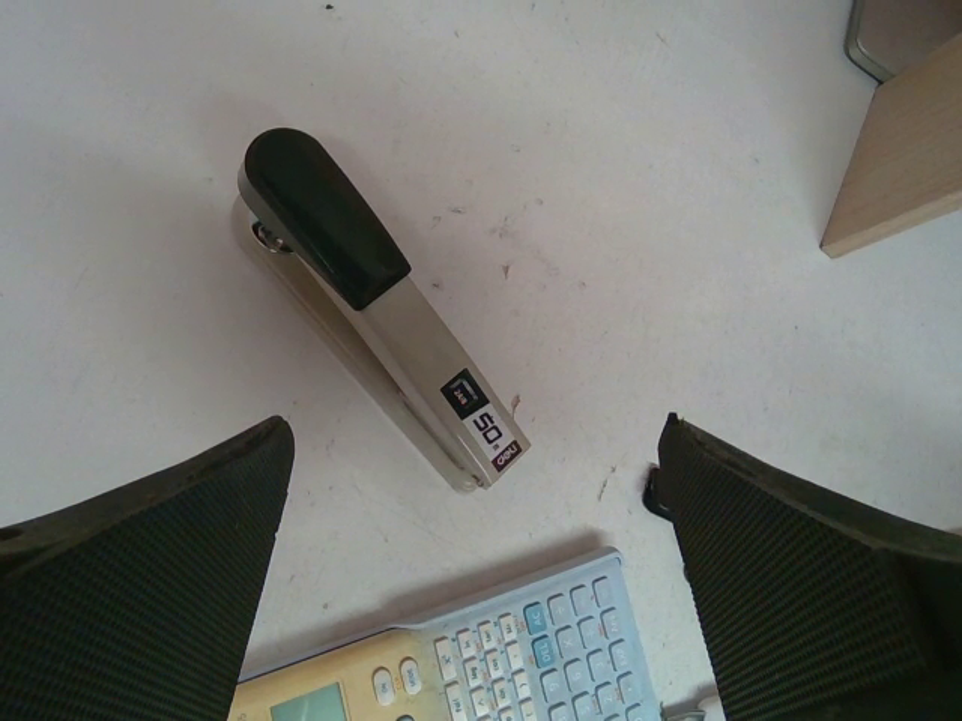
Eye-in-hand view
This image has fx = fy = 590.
> Does the end effector have to travel left to line up with the black top lever at pixel <325, 218>?
[1] No
[2] Yes
[2] Yes
> How far must I push the gripper forward so the fingertips line up with the black top lever at pixel <325, 218>?
[1] 3.0 in
[2] 1.8 in
[1] 3.0 in
> Is the pale yellow-and-blue pocket calculator at pixel <496, 661> less than 10 in away from the gripper tips or not?
[1] Yes
[2] No
[1] Yes
